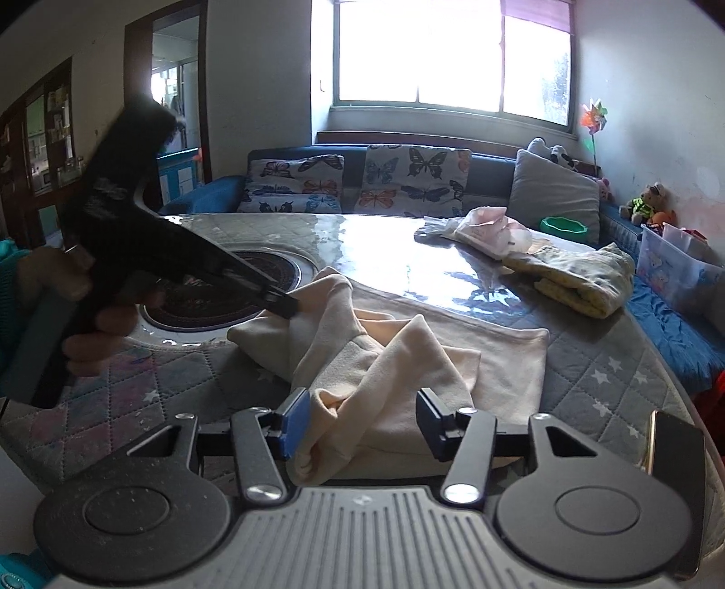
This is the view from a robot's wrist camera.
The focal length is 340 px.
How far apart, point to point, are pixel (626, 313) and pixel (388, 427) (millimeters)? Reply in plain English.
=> Pixel (626, 313) and pixel (388, 427) sit about 413 mm from each other.
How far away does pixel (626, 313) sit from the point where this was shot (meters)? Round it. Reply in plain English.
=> Along the camera's viewing axis, pixel (626, 313) is 0.38 m out.
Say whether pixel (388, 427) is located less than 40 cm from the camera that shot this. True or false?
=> true
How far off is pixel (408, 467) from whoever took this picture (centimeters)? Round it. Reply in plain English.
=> Relative to the camera, pixel (408, 467) sits at a depth of 20 cm.
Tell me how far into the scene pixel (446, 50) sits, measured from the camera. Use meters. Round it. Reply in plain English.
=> The estimated depth of pixel (446, 50) from the camera is 2.10 m.
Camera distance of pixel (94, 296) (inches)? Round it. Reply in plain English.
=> Pixel (94, 296) sits 5 in from the camera.
